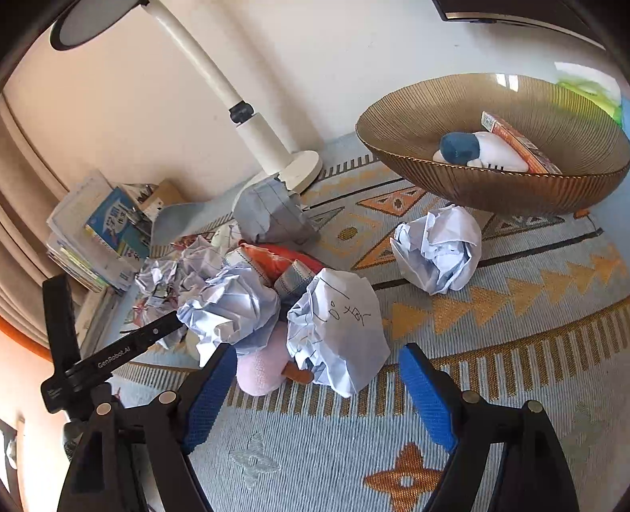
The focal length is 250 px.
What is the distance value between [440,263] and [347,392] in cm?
8.5

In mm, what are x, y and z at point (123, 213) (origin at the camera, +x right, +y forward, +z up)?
(-516, 514, 129)

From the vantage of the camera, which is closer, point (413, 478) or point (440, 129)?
point (413, 478)

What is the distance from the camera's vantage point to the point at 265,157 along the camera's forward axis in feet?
1.19

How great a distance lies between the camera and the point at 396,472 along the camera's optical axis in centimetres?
8.2

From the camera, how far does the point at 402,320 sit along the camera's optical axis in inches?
5.66

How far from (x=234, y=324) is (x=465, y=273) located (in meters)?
0.13

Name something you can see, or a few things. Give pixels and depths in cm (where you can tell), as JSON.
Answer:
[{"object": "orange box", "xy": [521, 141]}, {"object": "brown bowl", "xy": [413, 157]}, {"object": "pink plush", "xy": [261, 369], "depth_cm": 13.6}, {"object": "blue-and-white plush", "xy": [473, 151], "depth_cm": 16.5}]

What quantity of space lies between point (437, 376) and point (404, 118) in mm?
278

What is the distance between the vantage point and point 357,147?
342 millimetres

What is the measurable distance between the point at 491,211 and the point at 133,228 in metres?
0.74

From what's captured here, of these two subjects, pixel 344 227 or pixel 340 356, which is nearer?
pixel 340 356

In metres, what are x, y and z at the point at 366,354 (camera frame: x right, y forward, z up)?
(0.026, 0.116, -0.050)

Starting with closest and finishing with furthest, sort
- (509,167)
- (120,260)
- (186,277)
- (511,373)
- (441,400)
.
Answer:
(441,400) → (511,373) → (509,167) → (186,277) → (120,260)

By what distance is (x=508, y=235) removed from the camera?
0.14m

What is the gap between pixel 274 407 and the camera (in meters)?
0.14

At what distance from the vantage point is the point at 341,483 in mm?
89

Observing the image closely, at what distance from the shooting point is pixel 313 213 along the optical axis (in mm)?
275
